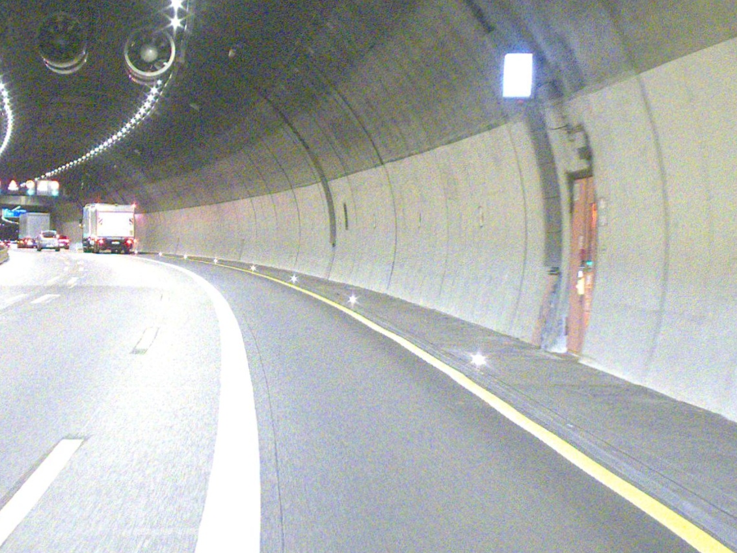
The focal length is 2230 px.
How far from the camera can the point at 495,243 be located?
3719 cm

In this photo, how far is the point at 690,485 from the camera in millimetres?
13614

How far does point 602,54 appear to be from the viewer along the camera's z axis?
23442 mm

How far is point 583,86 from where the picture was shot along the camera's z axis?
83.2ft

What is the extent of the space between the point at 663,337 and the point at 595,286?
4.54m

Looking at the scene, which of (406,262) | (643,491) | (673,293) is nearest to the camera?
(643,491)

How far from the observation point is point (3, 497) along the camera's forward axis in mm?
12671

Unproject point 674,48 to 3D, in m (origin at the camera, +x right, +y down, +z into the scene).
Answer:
(2.72, -2.02, 19.90)

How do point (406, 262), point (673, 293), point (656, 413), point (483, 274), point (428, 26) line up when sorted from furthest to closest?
1. point (406, 262)
2. point (483, 274)
3. point (428, 26)
4. point (673, 293)
5. point (656, 413)

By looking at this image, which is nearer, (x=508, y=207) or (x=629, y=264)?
(x=629, y=264)

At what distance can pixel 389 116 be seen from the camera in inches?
1909

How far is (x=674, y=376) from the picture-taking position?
2092 cm

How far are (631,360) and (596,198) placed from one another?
4.10 metres

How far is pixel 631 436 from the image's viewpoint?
55.5 ft

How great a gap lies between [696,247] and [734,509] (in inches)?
344

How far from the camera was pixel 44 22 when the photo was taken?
2760 inches

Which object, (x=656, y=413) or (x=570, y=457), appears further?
(x=656, y=413)

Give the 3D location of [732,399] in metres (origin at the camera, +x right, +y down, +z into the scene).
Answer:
(2.99, 1.00, 18.38)

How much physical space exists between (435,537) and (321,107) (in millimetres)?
50152

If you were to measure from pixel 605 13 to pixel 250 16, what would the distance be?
109 feet

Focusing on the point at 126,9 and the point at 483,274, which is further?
the point at 126,9

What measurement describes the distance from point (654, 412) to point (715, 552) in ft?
27.1

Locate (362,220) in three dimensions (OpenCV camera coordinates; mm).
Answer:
(-181, -1632, 65336)
